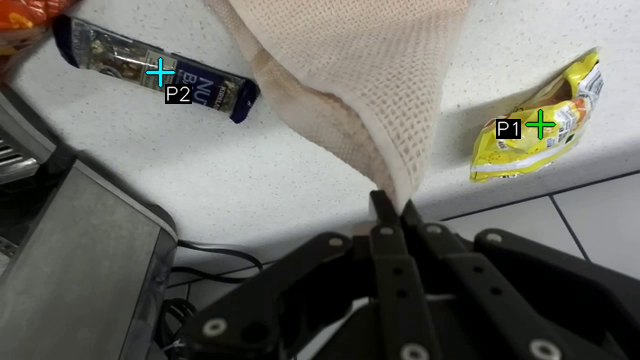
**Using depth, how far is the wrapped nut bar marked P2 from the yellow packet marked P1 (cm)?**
33.1

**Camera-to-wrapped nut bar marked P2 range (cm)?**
30.6

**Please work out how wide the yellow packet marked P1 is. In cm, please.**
6.4

